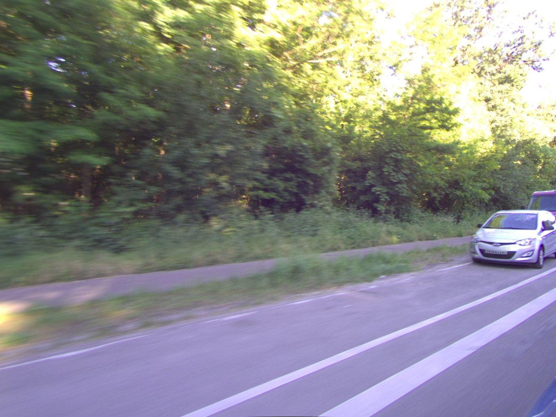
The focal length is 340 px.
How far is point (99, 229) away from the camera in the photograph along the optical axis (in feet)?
27.8

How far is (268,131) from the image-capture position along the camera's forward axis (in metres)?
9.52

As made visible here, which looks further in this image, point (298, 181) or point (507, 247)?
point (298, 181)

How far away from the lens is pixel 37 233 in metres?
8.23

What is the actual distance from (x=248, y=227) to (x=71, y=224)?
4.46m

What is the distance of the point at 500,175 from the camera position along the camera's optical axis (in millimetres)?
21553

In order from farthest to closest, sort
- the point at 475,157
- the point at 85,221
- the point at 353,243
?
the point at 475,157
the point at 353,243
the point at 85,221

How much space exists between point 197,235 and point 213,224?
22.5 inches

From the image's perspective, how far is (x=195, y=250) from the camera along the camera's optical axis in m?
9.13

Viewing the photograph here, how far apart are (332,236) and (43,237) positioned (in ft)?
27.4

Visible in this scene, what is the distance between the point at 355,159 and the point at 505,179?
488 inches

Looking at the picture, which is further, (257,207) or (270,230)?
(257,207)

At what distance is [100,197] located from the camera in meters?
9.70

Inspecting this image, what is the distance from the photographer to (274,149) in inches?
548

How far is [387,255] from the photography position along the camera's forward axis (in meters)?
9.47

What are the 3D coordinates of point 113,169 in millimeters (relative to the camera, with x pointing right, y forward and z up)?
(-4576, 9791, 1052)

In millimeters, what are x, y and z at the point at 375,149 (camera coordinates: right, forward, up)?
(5034, 17608, 2947)

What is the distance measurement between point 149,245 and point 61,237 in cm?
201

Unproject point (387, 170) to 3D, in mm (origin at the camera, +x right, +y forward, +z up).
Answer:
(5054, 15716, 1696)

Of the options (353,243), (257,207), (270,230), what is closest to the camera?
(270,230)

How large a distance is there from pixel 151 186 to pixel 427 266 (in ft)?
27.2

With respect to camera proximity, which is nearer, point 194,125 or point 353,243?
point 194,125

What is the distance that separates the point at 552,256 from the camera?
34.2 ft
